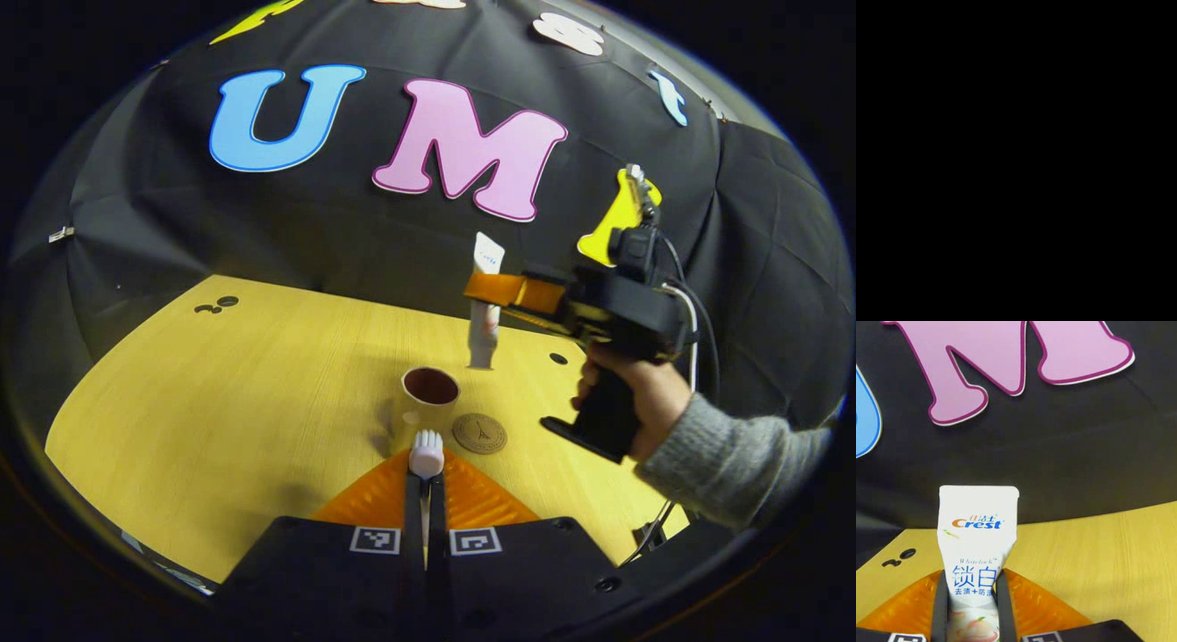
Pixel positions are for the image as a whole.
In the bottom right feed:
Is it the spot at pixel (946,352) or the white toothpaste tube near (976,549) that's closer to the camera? the white toothpaste tube near (976,549)
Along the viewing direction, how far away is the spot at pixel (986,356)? 33.3 cm
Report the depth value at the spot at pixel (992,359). 33.5 cm
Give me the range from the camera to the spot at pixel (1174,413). 33.7 cm
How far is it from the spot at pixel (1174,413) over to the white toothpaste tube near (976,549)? 39.9 cm
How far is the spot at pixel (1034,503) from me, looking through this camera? 53.1 cm
